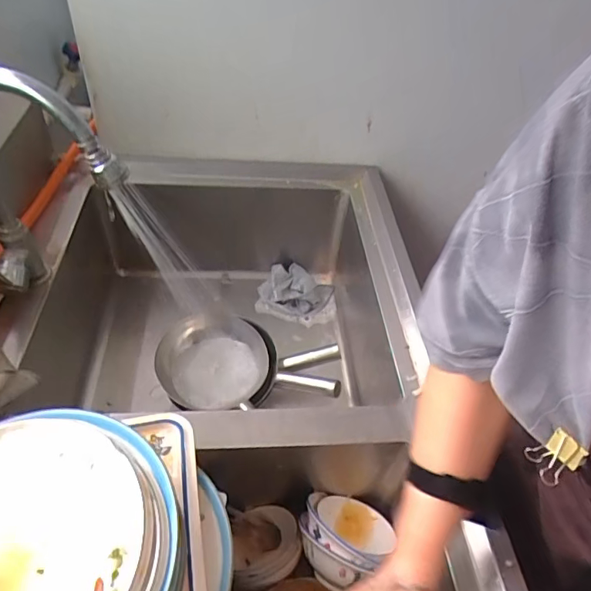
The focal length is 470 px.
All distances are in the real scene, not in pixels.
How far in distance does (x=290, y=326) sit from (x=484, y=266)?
27.95 inches

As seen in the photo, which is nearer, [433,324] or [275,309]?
[433,324]

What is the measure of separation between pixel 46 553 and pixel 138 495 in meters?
0.079

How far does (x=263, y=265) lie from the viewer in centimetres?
104.6

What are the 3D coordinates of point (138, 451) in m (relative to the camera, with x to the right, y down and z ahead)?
(-0.146, 0.145, 0.433)

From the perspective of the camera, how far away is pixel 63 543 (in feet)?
1.239

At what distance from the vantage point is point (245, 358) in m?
0.880

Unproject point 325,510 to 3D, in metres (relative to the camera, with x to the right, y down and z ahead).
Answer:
(0.045, 0.323, 0.702)

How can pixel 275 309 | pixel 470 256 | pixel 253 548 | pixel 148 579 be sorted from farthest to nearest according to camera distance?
pixel 275 309, pixel 253 548, pixel 148 579, pixel 470 256

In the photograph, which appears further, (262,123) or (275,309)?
(275,309)

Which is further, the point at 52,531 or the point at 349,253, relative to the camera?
the point at 349,253

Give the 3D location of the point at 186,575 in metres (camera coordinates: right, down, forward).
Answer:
(-0.094, 0.242, 0.402)

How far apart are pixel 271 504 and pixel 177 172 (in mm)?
592

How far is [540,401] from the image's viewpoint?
0.295m

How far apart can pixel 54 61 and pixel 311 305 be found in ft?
2.598

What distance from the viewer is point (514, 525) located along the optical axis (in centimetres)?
60.6

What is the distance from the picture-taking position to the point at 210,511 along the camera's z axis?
0.482 meters

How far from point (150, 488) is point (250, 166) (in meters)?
0.645

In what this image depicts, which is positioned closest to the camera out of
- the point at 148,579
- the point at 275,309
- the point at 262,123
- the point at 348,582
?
the point at 148,579

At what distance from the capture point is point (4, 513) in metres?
0.391

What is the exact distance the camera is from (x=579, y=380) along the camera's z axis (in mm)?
270

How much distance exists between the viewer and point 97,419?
450 millimetres

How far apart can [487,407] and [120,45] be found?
61.4cm
